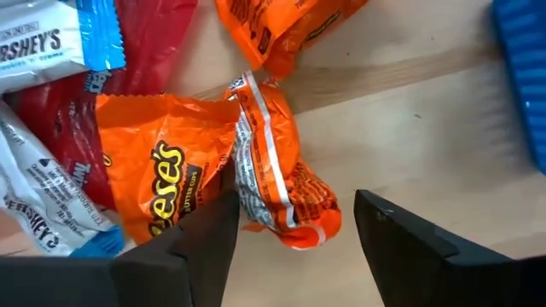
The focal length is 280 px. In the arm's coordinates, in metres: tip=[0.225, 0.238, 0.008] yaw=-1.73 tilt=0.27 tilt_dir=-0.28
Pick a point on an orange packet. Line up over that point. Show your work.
Orange packet: at (273, 166)
Where the gripper would land: (300, 203)
Error right in the image ≈ -0.011 m
Error up in the image ≈ 0.017 m
Image right, in the arm's axes = (cos(yaw), sin(yaw)) = (cos(-1.73), sin(-1.73)) = (-0.159, -0.987)
Image up, in the arm's axes = (-sin(yaw), cos(yaw)) = (0.987, -0.159)
Move = error right × image right + error up × image up = -0.011 × (-0.159, -0.987) + 0.017 × (0.987, -0.159) = (0.019, 0.008) m
Target = tip + move = (0.225, 0.238) + (0.019, 0.008) = (0.244, 0.246) m
Distance to move = √(0.019² + 0.008²) = 0.021 m
Already lined up (within 0.02 m)? 0.021 ≥ 0.02, so no
